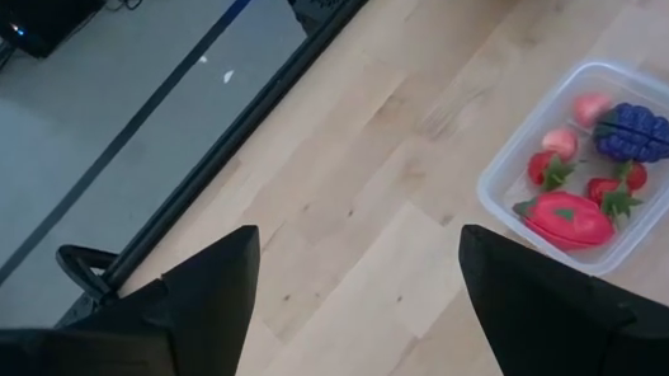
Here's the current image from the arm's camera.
Centring the pink fruit at pixel (560,139) horizontally in the photo means moving it to the left.
Answer: to be horizontally centred in the photo, the strawberry at pixel (549,169) moves left.
